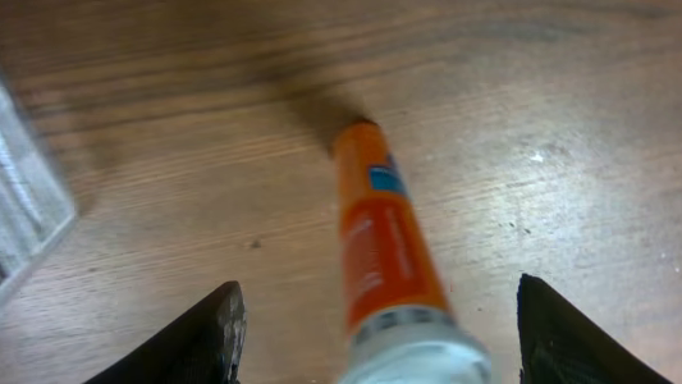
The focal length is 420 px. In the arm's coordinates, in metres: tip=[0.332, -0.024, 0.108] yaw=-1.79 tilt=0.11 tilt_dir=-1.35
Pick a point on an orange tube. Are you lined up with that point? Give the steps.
Orange tube: at (389, 274)
Going straight down, the gripper lands at: (364, 304)
Gap right in the image ≈ 0.006 m
Gap up in the image ≈ 0.003 m
Image right, in the arm's axes = (cos(yaw), sin(yaw)) = (cos(-1.79), sin(-1.79)) = (-0.217, -0.976)
Image up, in the arm's axes = (-sin(yaw), cos(yaw)) = (0.976, -0.217)
Move = gap right · image right + gap up · image up = 0.006 · (-0.217, -0.976) + 0.003 · (0.976, -0.217) = (0.002, -0.007) m
New position = tip + move = (0.332, -0.024) + (0.002, -0.007) = (0.334, -0.031) m
Distance to move = √(0.002² + (-0.007)²) = 0.007 m
Lined up (within 0.02 m)? 0.007 < 0.02, so yes
